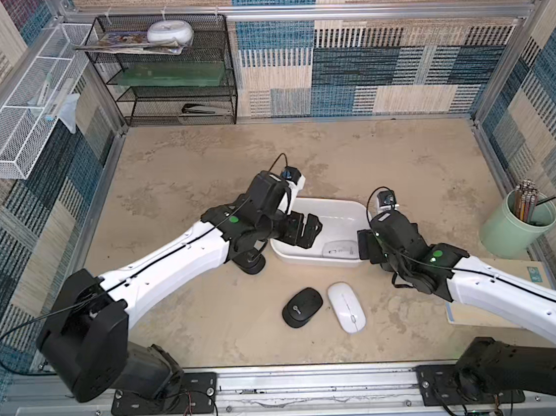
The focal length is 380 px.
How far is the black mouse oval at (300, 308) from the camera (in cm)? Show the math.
True size ≈ 10.3 cm
Endpoints: (286, 326), (315, 289)
Size in pixels = √((315 - 286)² + (326 - 289)²) = 47 px
Distance = focal length · true size / size in pixels = 380 · 10.3 / 47 = 83.3 cm
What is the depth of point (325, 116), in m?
1.266
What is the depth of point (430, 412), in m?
0.734
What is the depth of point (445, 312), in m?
0.845
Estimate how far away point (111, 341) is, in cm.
40.9
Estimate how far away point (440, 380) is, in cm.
75.3
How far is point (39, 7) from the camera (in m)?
0.887
